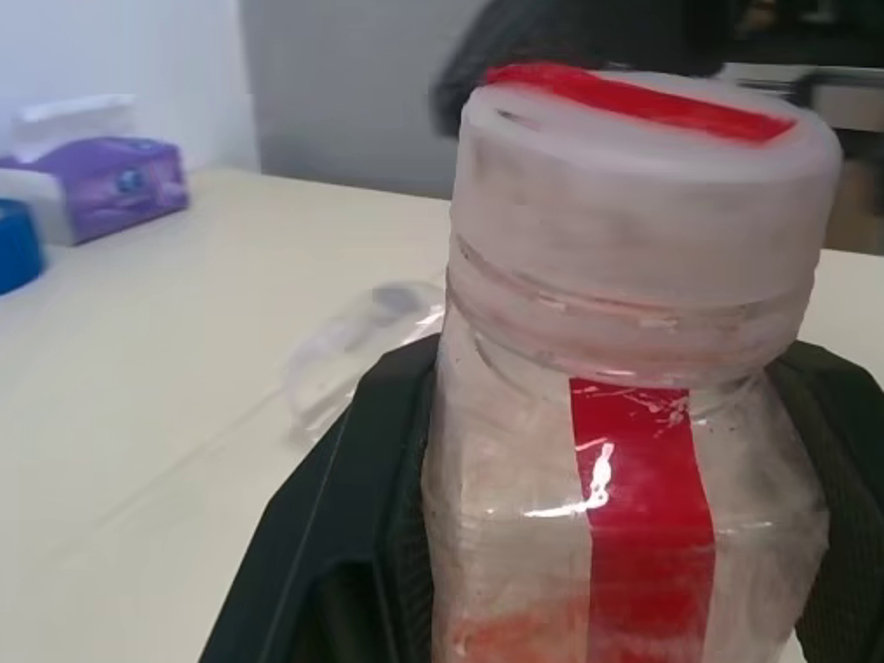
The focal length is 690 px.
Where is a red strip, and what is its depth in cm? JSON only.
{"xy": [649, 515], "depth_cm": 6.1}
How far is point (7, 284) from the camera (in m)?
0.465
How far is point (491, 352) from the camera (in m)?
0.070
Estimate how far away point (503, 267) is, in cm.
6.4
